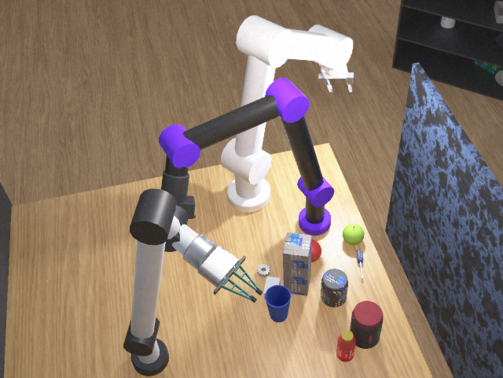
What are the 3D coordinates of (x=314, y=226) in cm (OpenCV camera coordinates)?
(19.6, 11.5, 194.9)

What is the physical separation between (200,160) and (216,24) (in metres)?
1.152

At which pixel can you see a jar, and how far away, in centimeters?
(366, 324), 161.7 centimeters

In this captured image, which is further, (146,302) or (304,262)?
(304,262)

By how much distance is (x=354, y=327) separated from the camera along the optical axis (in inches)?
65.02

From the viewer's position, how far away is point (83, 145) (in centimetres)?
320.1

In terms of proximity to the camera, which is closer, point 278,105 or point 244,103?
point 278,105

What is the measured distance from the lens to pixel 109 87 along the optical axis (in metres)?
3.499

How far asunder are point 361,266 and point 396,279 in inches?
29.99

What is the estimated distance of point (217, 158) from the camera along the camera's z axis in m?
3.084

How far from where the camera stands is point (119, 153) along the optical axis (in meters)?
3.149

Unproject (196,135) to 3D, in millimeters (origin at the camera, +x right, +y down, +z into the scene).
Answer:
(-137, -131, 1560)

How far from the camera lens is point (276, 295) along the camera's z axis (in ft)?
5.794

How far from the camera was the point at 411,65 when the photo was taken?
3463 millimetres

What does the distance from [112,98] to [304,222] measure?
1.842 metres

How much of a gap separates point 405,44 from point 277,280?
2.134m

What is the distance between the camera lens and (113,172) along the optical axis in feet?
10.038
